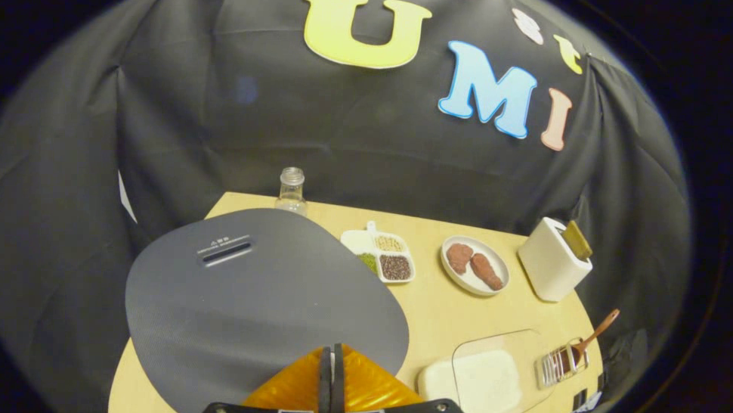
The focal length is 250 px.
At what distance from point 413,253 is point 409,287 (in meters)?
0.132

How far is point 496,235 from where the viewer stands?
31.30 inches

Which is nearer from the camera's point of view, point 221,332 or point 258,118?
point 221,332

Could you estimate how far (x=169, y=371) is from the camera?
92 millimetres

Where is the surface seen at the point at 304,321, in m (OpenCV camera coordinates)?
(-0.049, 0.105, 0.170)

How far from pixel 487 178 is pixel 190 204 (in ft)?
3.386

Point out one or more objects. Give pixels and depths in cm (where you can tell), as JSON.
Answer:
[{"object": "spoon", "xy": [595, 330]}, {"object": "white rice container", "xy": [490, 380], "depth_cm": 28.7}, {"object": "grey rice cooker", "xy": [255, 296], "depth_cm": 17.7}]

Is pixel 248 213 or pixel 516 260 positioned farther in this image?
pixel 516 260

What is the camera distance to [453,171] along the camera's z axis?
77.0 centimetres

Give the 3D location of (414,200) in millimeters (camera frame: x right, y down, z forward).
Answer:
(164, -27, 814)

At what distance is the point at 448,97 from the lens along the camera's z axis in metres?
0.634

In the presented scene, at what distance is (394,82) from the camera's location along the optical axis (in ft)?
1.930

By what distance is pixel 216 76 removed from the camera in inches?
18.43

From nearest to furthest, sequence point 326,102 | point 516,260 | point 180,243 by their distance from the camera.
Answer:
point 180,243, point 326,102, point 516,260

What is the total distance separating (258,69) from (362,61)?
27.0 centimetres

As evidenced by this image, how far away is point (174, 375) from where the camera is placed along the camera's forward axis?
0.091 metres

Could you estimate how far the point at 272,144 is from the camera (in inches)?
24.33

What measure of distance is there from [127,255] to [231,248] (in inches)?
26.80
